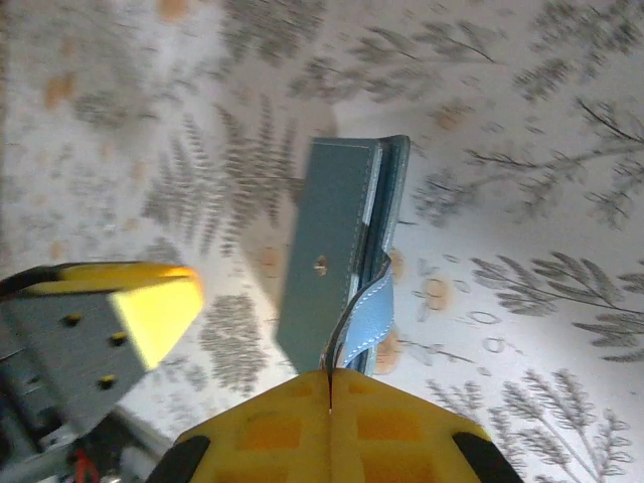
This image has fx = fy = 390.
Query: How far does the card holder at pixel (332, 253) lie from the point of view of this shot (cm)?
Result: It's about 16.0 cm away.
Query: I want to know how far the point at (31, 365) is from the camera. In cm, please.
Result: About 14.3 cm.
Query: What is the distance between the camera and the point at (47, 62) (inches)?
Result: 16.0 in from the camera.
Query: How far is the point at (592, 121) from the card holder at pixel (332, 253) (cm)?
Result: 10.5 cm or so.
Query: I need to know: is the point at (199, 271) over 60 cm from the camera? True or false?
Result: false
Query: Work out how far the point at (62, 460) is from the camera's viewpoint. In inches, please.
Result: Its depth is about 13.5 in.
